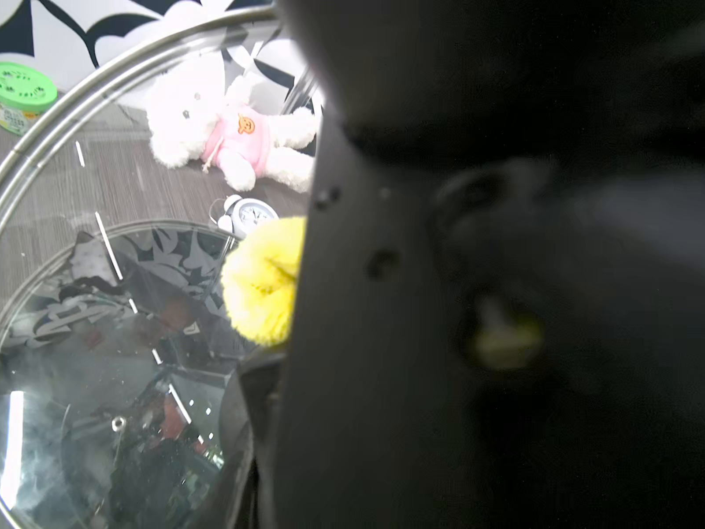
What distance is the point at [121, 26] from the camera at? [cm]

around 43 centimetres

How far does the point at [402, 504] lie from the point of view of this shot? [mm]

around 39 millimetres

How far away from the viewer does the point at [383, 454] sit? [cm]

around 4 centimetres

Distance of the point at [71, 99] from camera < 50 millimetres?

no

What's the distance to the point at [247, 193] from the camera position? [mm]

around 542 millimetres

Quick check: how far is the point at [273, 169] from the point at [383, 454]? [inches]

around 22 inches

